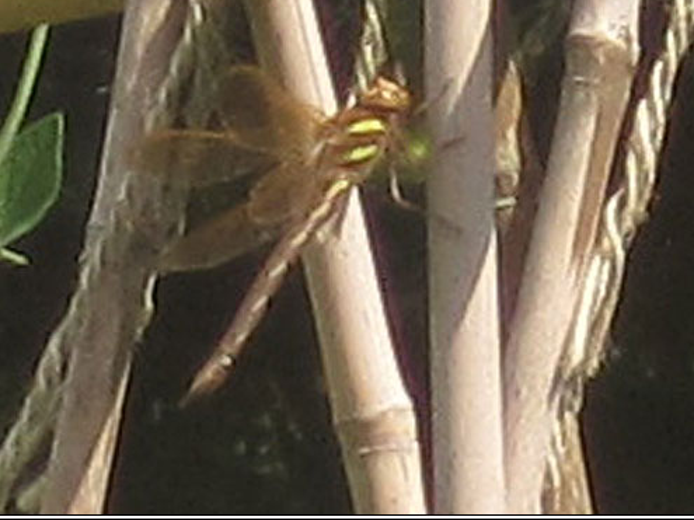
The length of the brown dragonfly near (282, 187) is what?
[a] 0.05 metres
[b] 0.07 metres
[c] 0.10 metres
b
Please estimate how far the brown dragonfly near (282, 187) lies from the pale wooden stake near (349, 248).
0.02 metres
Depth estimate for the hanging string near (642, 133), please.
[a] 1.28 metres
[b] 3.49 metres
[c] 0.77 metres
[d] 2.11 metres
c
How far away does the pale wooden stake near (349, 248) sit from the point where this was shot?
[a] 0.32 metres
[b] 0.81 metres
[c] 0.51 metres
b
